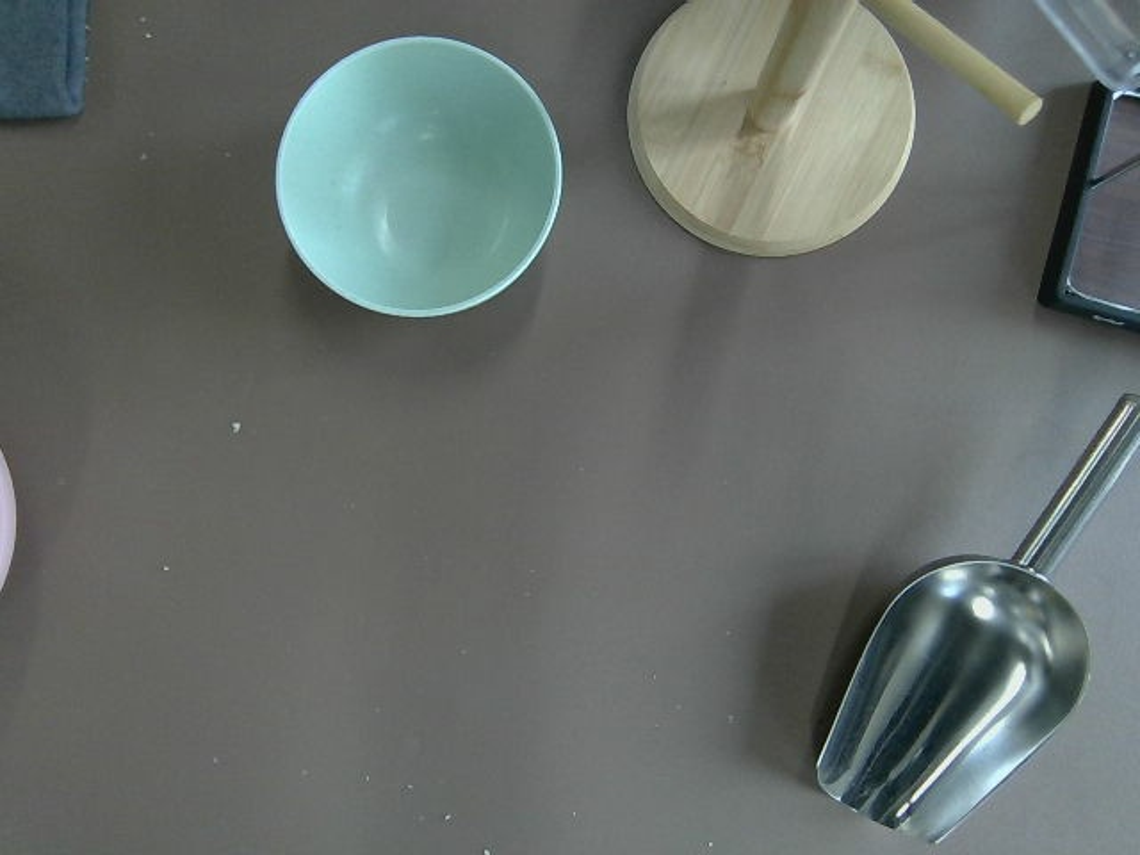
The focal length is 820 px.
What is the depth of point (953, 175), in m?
0.437
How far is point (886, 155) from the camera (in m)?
0.429
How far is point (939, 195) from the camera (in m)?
0.436
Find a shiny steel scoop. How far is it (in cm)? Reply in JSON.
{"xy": [952, 704], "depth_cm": 39.9}
